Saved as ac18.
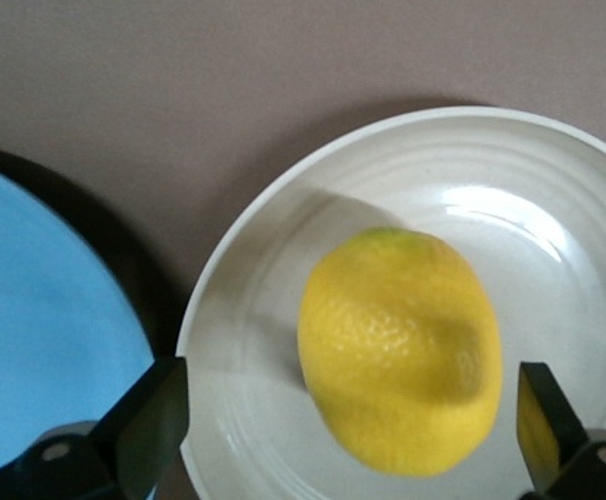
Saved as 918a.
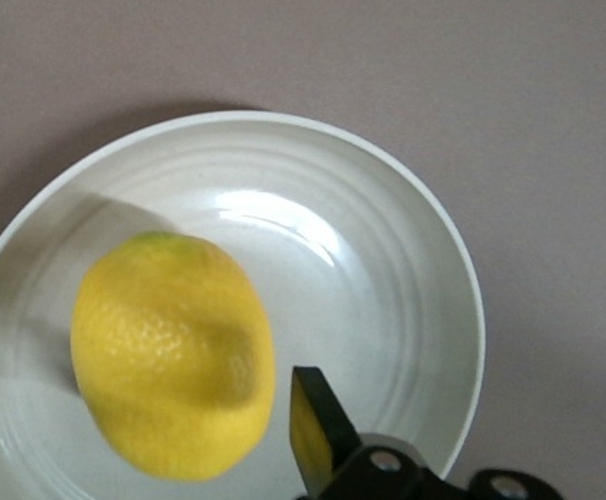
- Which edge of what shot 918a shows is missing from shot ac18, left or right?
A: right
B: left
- A: right
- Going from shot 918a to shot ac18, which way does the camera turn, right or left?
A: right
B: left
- B: left
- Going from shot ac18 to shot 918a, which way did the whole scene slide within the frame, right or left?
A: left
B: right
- A: left
